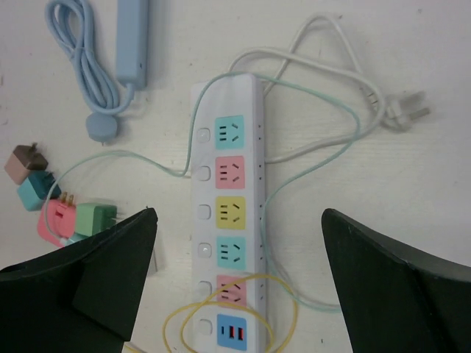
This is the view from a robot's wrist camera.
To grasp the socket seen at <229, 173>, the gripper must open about 3.2 cm.
